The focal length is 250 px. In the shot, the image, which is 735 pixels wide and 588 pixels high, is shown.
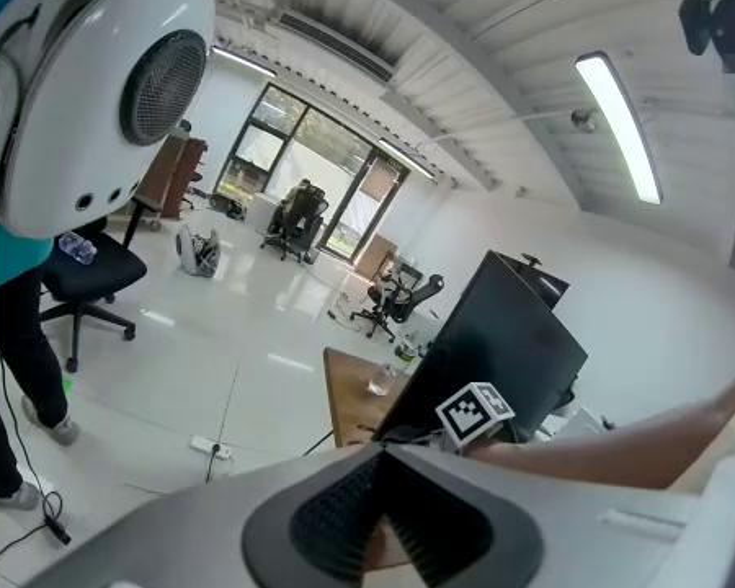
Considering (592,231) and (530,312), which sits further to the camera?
(592,231)

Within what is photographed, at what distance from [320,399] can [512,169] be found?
149.10 inches

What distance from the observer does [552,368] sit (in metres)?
0.50

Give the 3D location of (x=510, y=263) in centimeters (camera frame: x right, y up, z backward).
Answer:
(158.7, 36.8, -253.3)

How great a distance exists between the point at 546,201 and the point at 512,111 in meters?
1.65

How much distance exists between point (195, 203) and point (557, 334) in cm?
511.5

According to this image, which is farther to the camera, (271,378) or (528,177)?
(528,177)

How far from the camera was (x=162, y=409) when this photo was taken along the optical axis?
34.01 inches

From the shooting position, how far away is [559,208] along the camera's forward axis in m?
2.67

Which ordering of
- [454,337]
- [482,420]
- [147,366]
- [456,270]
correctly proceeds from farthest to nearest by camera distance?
[456,270] > [147,366] > [454,337] > [482,420]

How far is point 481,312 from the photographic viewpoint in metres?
0.35

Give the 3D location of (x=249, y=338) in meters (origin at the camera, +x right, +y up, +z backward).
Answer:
(-0.862, -0.312, -1.676)

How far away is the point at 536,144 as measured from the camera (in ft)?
6.32

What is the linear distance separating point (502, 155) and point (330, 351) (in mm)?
3620

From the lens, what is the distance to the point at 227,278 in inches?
89.25

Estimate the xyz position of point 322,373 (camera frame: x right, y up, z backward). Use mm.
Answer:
(-343, -594, -1782)

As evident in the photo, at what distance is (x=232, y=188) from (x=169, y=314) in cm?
423.2

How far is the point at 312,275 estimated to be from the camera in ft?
12.15

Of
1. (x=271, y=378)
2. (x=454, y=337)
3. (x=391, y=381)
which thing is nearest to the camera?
(x=454, y=337)

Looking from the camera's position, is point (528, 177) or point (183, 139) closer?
point (183, 139)

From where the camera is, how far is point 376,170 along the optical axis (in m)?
5.15

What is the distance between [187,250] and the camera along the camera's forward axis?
178.7 centimetres

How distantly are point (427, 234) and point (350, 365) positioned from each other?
15.320 feet
